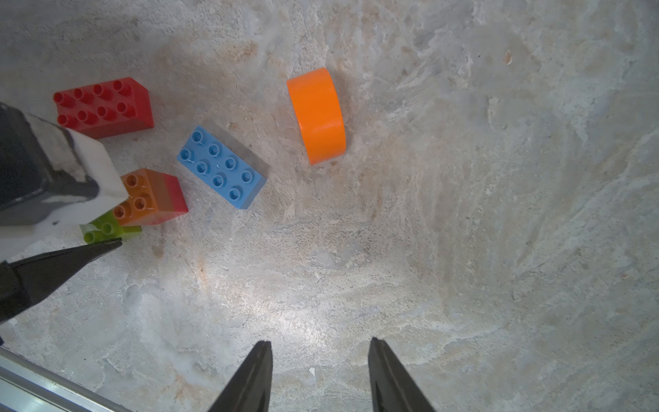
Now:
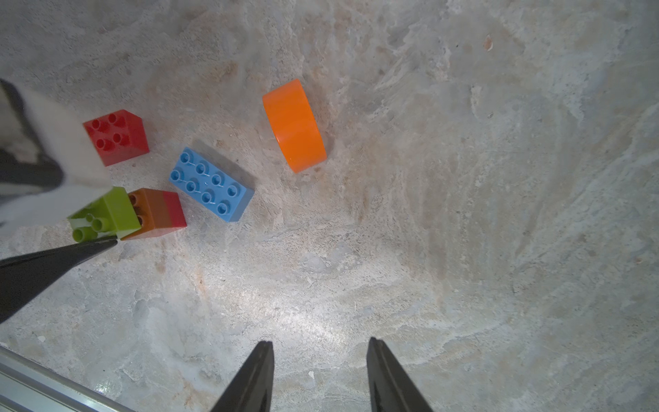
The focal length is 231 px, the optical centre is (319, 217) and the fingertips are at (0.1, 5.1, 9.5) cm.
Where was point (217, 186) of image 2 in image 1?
[230, 170]
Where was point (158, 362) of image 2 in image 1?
[148, 352]
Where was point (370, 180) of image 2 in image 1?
[385, 179]
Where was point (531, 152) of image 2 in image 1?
[539, 166]
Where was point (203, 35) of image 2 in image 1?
[223, 10]
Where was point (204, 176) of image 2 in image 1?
[216, 158]
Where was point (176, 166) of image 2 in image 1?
[185, 144]
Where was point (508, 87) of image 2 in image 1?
[522, 102]
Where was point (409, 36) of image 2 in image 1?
[434, 40]
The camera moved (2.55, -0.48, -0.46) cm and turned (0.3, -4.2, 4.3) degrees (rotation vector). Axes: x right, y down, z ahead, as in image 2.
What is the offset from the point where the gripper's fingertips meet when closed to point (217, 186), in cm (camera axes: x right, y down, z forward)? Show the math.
Match in image 1: (230, 170)
Lens distortion: small
With the camera's turn undone = (230, 170) rotated by (-0.3, 4.2, -4.3) degrees = (246, 178)
Disparity in x = 246 - 217 = 29 px
Pixels from centre = 246 - 319 = -73 px
Depth = (focal length · move right - pixels from centre · move ahead) / disparity = (231 · 2.55 - (-73) · (-0.46)) / 29 = (589.05 - 33.58) / 29 = 555.47 / 29 = 19.2 cm
Right of the camera = (x - centre x) · depth / focal length = (217 - 319) · 19.2 / 231 = -8.5 cm
Down from the camera = (y - centre y) · depth / focal length = (186 - 217) · 19.2 / 231 = -2.6 cm
From the fingertips = (right, down, depth) - fingertips = (-8.5, -2.6, 19.2) - (0.1, 5.1, 9.5) = (-8.6, -7.7, 9.7) cm
If I closed now, would that point be between the fingertips? no
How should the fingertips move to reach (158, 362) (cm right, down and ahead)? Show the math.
Match in image 1: (148, 352)
Lens distortion: small
With the camera's turn undone = (148, 352) rotated by (-0.3, 4.2, -4.3) degrees = (182, 358)
Disparity in x = 182 - 158 = 24 px
Pixels from centre = 182 - 319 = -137 px
Depth = (focal length · move right - pixels from centre · move ahead) / disparity = (231 · 2.55 - (-137) · (-0.46)) / 24 = (589.05 - 63.02) / 24 = 526.03 / 24 = 21.9 cm
Right of the camera ≈ -15.3 cm
Down from the camera ≈ 12.7 cm
From the fingertips = (right, down, depth) - fingertips = (-15.3, 12.7, 21.9) - (0.1, 5.1, 9.5) = (-15.4, 7.6, 12.4) cm
If I closed now, would that point be between the fingertips? no
